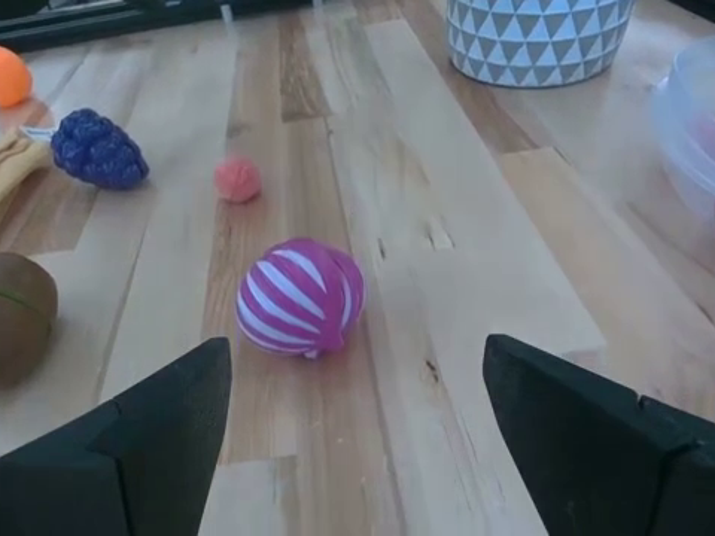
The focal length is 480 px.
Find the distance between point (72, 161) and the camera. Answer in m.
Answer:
It's about 0.295 metres away.
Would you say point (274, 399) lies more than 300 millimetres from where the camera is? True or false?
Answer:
false
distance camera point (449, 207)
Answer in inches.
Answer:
About 11.0 inches from the camera.
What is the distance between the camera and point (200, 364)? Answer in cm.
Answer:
It's roughly 8.7 centimetres from the lens.
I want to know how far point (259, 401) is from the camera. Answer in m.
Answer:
About 0.199 metres from the camera.
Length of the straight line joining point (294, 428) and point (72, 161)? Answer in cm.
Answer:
Just about 23.2 centimetres.
